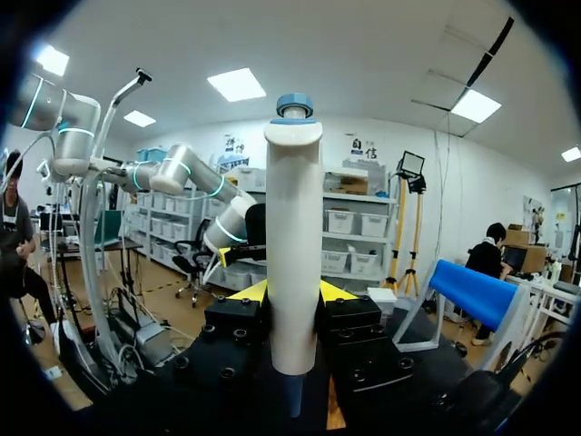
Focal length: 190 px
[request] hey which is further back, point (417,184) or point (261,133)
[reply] point (261,133)
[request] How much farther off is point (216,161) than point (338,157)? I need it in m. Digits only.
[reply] 0.45
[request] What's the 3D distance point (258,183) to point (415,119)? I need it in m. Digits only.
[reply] 2.38
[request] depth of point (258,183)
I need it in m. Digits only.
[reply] 2.25
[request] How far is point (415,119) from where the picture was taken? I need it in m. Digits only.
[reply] 2.11
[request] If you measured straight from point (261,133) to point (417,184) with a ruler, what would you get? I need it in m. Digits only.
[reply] 2.32
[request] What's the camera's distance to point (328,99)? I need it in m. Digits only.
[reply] 2.17
